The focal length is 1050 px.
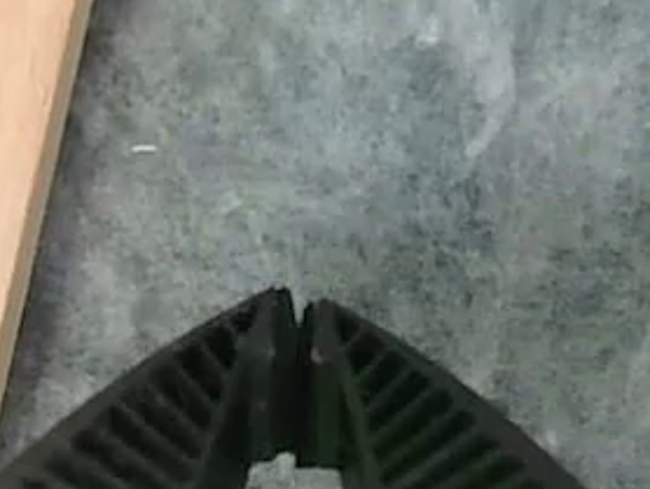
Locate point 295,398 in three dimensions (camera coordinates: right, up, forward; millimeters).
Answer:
(-3, -18, 128)

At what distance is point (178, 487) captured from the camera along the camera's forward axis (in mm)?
98

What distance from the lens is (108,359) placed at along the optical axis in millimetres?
143

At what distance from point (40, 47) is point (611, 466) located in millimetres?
93

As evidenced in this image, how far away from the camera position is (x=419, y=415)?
109 millimetres

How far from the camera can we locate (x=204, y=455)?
102 millimetres

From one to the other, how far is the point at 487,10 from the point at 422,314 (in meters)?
0.041

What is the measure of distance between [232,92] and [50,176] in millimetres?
25

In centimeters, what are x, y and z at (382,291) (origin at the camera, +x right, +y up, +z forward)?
(0.8, -0.6, 14.1)

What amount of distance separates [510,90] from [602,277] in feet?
0.092

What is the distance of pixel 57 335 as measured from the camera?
14.2cm

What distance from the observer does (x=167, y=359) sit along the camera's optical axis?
0.374ft

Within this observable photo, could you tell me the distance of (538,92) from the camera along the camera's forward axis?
13.7cm

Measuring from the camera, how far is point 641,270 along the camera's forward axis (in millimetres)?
141

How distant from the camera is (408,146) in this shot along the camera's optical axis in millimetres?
138

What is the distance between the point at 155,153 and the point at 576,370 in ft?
0.208

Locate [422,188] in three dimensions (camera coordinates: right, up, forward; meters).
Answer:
(0.013, 0.007, 0.139)
